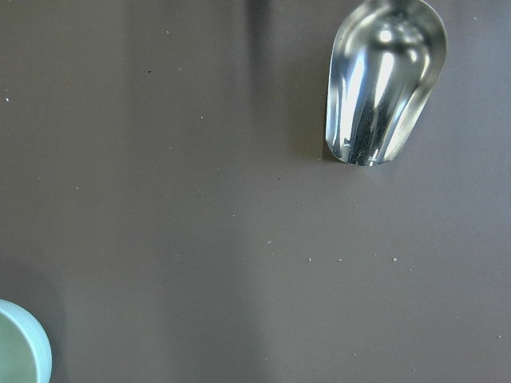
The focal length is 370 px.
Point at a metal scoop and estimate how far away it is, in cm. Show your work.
Pixel: (391, 43)
Endpoints: (330, 77), (433, 86)
Apparent span = √((433 − 330)² + (86 − 77)²) = 103 px
Real span ≈ 9.0 cm
Depth = focal length × real span / apparent span = 370 × 9.0 / 103 = 32.3 cm
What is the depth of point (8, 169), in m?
0.370
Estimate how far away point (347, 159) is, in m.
0.342
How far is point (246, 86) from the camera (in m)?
0.359
